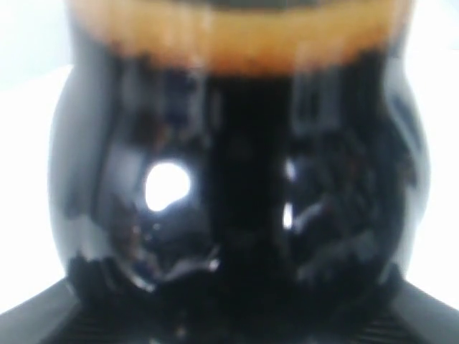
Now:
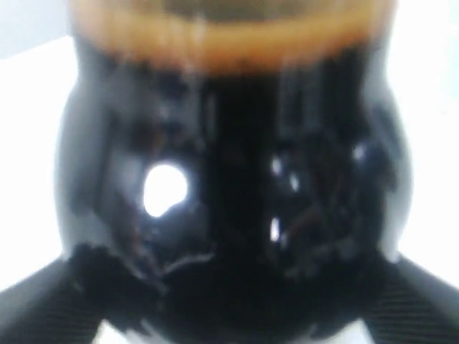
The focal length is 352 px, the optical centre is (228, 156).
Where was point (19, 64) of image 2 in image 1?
[15, 96]
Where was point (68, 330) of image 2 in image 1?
on the gripper
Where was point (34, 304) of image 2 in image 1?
on the gripper
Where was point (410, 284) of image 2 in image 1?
on the gripper
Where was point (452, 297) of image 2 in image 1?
on the gripper
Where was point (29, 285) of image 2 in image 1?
on the gripper
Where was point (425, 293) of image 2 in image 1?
on the gripper
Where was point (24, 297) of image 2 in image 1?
on the gripper
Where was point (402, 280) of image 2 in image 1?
on the gripper
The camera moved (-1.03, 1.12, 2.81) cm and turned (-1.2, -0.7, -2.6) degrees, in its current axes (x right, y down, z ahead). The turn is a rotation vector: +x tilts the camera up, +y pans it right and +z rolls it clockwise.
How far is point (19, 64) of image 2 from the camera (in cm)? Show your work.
In image 1: (15, 96)
Lens distortion: small
Corrected for the turn = (15, 96) rotated by (1.2, 0.7, 2.6) degrees = (23, 79)
Parallax in y = 79 - 64 = 15 px
Pixels from centre = 79 - 156 = -77 px
Depth = (focal length * move down - pixels from centre * move ahead) / parallax = (352 * 1.12 - (-77) * 2.81) / 15 = (394.24 - (-216.37)) / 15 = 610.61 / 15 = 40.7 cm
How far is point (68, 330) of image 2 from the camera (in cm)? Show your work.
In image 1: it moves with the camera, so can't triangulate
Depth ~ 9.7 cm
